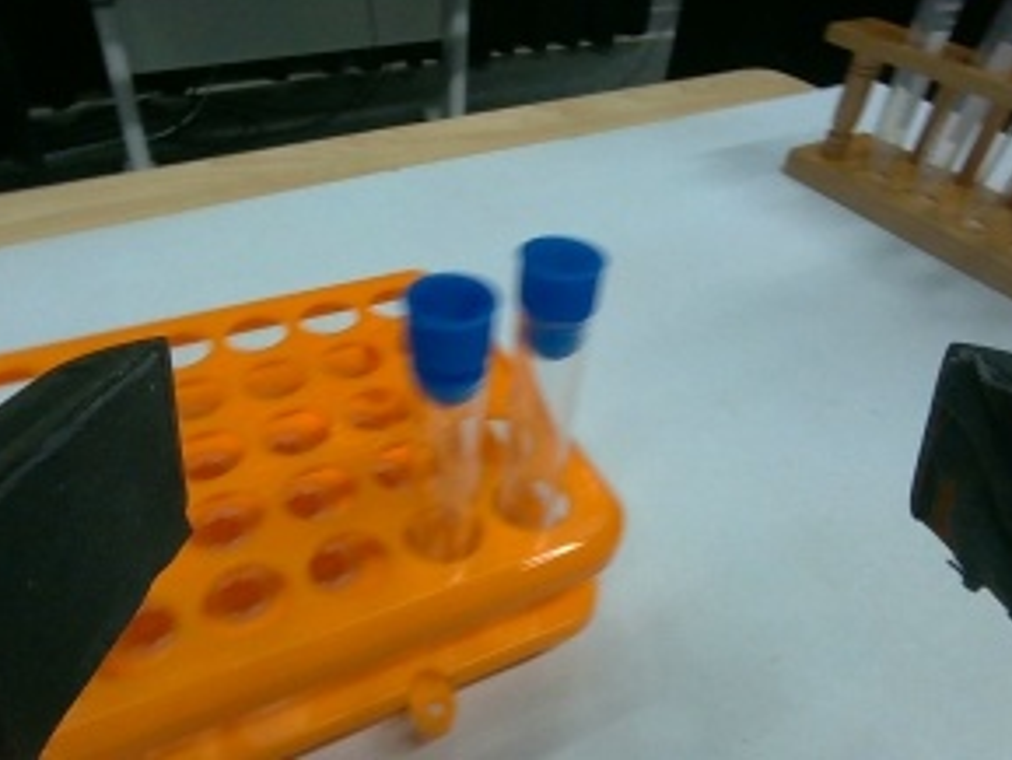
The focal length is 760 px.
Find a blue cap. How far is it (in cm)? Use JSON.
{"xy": [453, 302], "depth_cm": 13.2}
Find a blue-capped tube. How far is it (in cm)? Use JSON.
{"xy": [562, 271], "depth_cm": 13.8}
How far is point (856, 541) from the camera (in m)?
0.239
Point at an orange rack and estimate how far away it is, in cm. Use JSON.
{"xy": [302, 632], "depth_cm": 15.4}
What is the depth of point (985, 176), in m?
0.408
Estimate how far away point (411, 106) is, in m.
2.068
